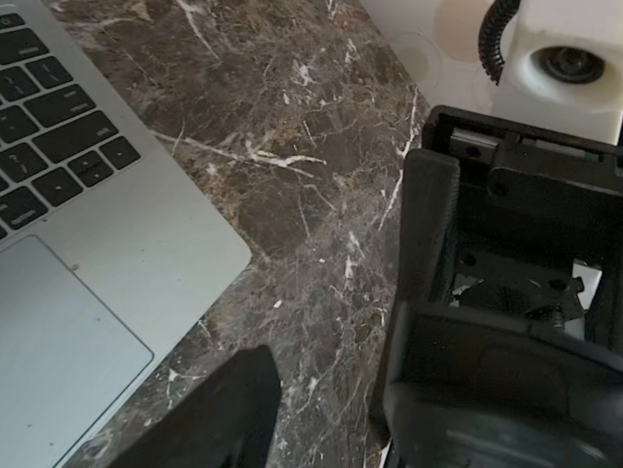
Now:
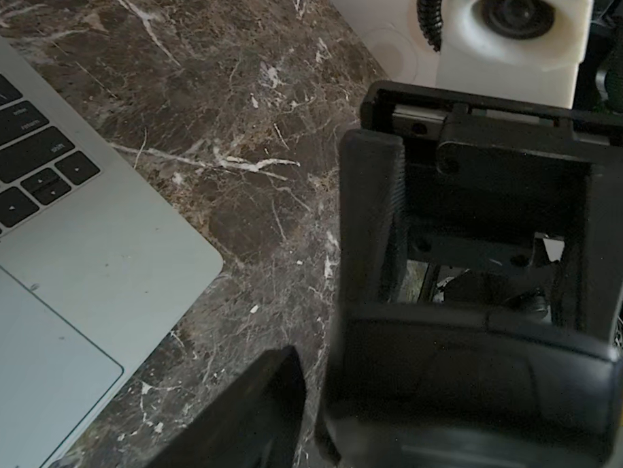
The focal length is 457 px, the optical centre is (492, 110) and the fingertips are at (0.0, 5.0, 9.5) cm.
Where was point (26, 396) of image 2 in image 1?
[63, 374]
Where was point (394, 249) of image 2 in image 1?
[443, 260]
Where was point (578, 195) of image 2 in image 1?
[617, 227]
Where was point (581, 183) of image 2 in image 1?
[621, 217]
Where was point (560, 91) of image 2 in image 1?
[606, 130]
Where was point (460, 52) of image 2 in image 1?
[516, 90]
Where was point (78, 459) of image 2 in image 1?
[107, 441]
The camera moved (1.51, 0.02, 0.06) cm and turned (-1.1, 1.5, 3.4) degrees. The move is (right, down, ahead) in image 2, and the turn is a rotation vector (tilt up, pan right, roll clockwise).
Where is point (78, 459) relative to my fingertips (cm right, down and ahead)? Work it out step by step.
Match in image 1: (107, 441)
Lens distortion: small
Without the rotation = (107, 441) rotated by (1.1, -1.5, -3.4) degrees = (112, 458)
Parallax in x = 112 - 78 = 34 px
Pixels from centre = 112 - 492 = -380 px
Depth = (focal length × move right - pixels from centre × move ahead) / parallax = (457 × 1.51 - (-380) × 0.06) / 34 = (690.07 - (-22.8)) / 34 = 712.87 / 34 = 21.0 cm
Right of the camera ≈ -19.2 cm
Down from the camera ≈ 15.1 cm
Offset = (right, down, depth) - fingertips = (-19.2, 15.1, 21.0) - (0.0, 5.0, 9.5) = (-19.2, 10.1, 11.5) cm
Between the fingers? no
